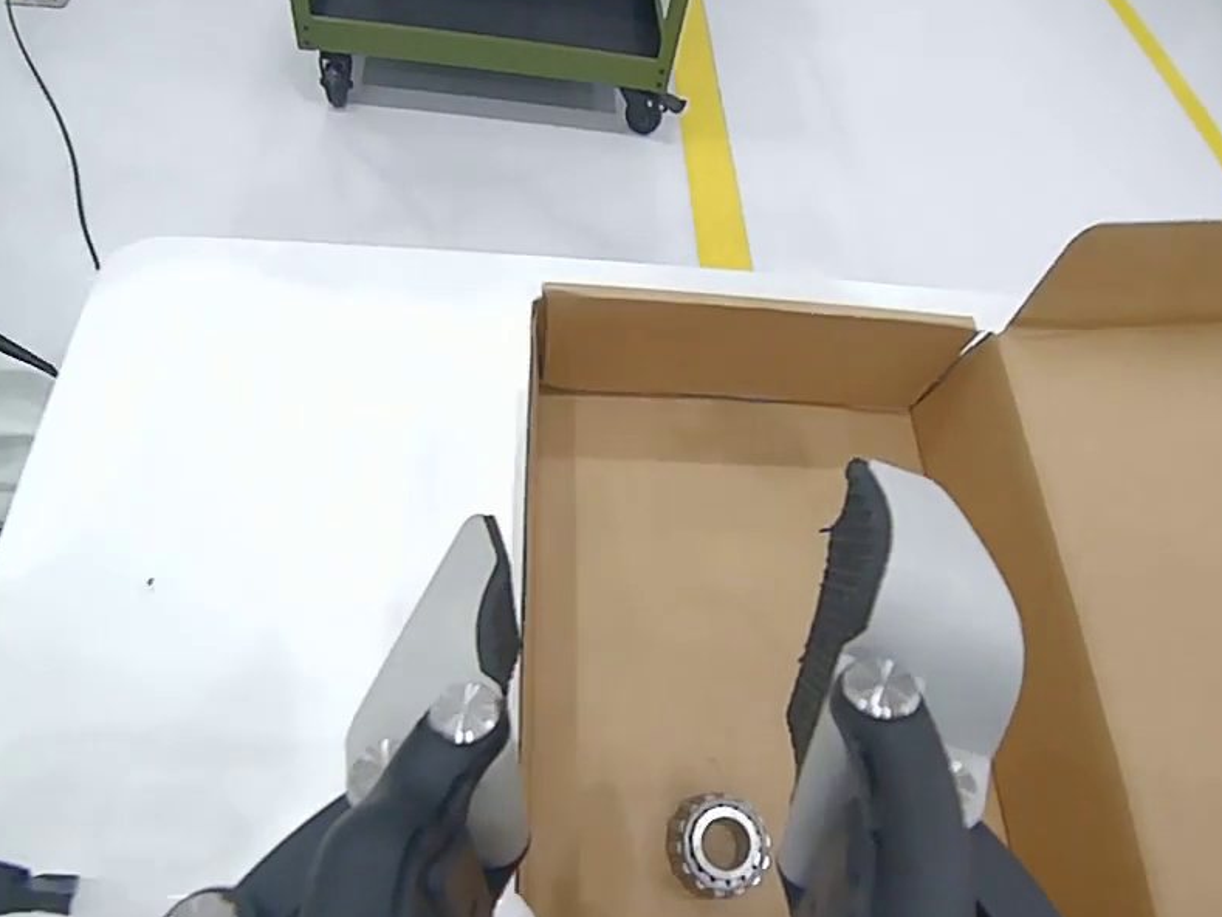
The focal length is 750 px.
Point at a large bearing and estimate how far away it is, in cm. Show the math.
Pixel: (707, 823)
Opposite edges: (719, 795), (719, 897)
Apparent size = 897 - 795 = 102 px
Actual size ~ 3.6 cm
Distance = focal length * actual size / apparent size = 750 * 3.6 / 102 = 26.5 cm
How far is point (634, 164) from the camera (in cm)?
137.4
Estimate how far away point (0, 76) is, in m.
1.22
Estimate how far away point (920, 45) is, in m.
1.74
